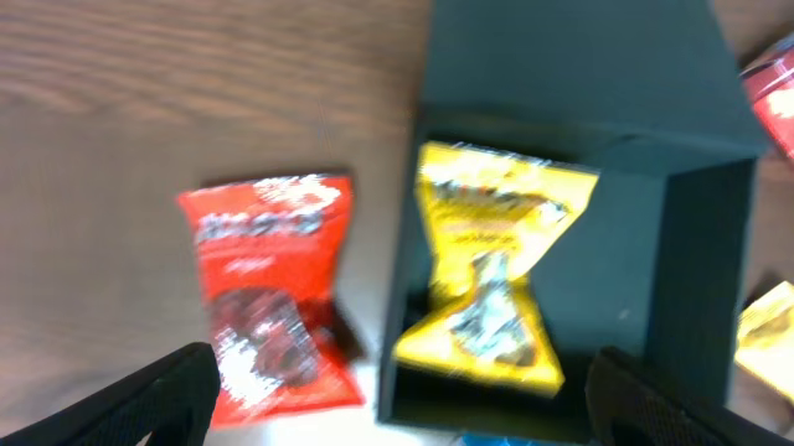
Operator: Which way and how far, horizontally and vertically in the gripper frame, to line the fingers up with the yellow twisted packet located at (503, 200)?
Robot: Right: 67 mm, then down: 28 mm
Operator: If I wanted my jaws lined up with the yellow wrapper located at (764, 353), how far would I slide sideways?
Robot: Right: 260 mm
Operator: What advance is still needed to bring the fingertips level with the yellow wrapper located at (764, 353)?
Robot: ~144 mm
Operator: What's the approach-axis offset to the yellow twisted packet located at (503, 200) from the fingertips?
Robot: ~169 mm
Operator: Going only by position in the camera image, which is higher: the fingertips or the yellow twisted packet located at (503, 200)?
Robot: The yellow twisted packet located at (503, 200)
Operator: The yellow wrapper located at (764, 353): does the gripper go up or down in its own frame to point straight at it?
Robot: Down
